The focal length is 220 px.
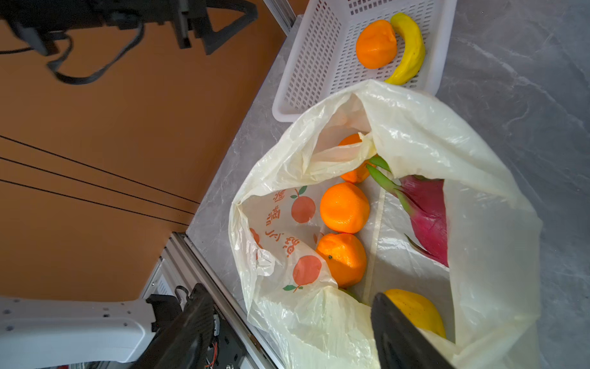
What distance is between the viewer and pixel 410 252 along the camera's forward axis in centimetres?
30.4

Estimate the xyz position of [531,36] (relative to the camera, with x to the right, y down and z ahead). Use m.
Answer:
(0.336, -0.196, 0.311)

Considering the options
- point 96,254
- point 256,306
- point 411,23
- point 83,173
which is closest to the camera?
point 256,306

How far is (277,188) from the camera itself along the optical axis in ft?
0.68

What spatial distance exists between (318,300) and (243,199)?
13.7 cm

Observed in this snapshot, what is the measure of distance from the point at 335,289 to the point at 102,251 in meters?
0.61

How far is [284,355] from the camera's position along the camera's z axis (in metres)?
0.24

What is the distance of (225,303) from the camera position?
1.492 ft

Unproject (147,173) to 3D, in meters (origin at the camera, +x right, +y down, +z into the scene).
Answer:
(-0.388, -0.028, 0.563)

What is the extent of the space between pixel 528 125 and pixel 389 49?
0.23 m

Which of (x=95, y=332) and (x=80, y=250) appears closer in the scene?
(x=95, y=332)

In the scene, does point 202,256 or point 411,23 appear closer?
point 411,23

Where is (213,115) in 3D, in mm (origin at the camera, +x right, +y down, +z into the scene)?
(-241, -189, 633)

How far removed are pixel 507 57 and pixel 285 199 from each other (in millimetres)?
385

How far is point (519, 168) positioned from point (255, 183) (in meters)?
0.32

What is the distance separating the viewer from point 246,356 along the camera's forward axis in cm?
38.9

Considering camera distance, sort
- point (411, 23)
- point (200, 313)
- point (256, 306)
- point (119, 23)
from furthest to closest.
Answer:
point (411, 23) > point (256, 306) > point (119, 23) > point (200, 313)

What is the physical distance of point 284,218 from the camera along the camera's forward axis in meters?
0.38

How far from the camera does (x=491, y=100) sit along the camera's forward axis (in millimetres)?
312

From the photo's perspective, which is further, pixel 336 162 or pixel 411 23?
pixel 411 23

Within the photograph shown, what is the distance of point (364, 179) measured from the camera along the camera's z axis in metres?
0.36

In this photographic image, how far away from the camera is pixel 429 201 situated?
24.0 cm

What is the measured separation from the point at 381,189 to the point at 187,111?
527 millimetres
